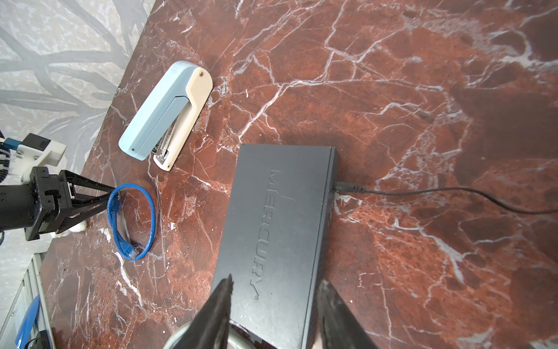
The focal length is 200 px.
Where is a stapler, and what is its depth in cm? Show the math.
Pixel: (157, 131)
Edge pixels: (142, 160), (193, 64)
Size in pixels = sqrt((193 - 142)^2 + (160 - 64)^2) = 109 px
Physical size: about 14.1 cm
Depth = focal length * physical size / size in pixels = 200 * 14.1 / 109 = 25.9 cm
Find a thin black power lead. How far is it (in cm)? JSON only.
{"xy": [343, 187], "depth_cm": 16.5}
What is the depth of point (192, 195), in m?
0.274
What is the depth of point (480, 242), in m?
0.132
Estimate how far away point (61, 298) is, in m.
0.407
